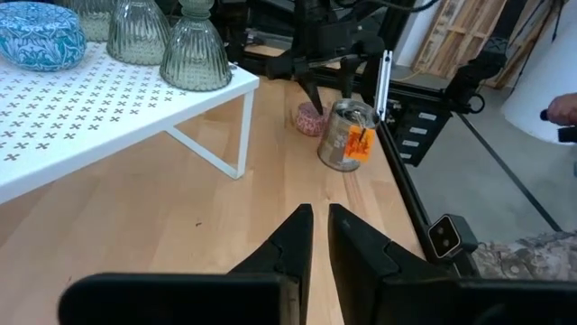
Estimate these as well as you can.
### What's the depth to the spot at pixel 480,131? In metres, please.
2.609 metres

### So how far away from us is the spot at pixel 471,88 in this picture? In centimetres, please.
70.2 centimetres

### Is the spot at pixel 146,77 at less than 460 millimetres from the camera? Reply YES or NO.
YES

